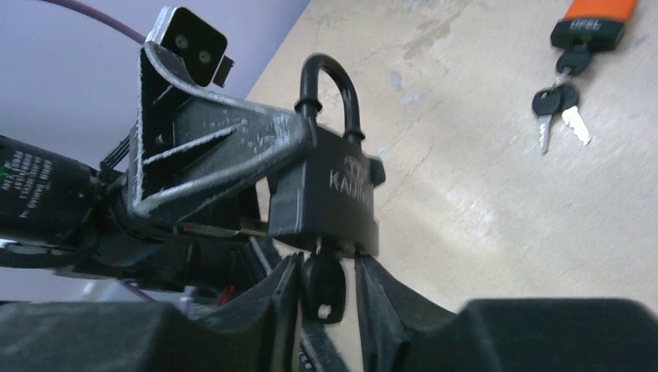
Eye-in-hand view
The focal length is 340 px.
**Question:** Listing the black-headed key @ 547,101 and the padlock @ 323,187 by position from left to right, someone accidentally reversed the order. Which ended up first, the black-headed key @ 547,101 or the padlock @ 323,187?
**Answer:** the black-headed key

**Question:** Suppose the gripper picks items starting from the bottom of the frame and working up. Which of the black-headed key @ 547,101 or the padlock @ 323,187 does it pick second?
**Answer:** the black-headed key

**Question:** To reach the black-headed key @ 547,101 starting at the padlock @ 323,187, which would be the wrong way to move in the image, right or left?
**Answer:** left

**Question:** If you spun the picture half a turn, which of the black-headed key @ 547,101 or the padlock @ 323,187 would sit lower in the frame?
**Answer:** the black-headed key

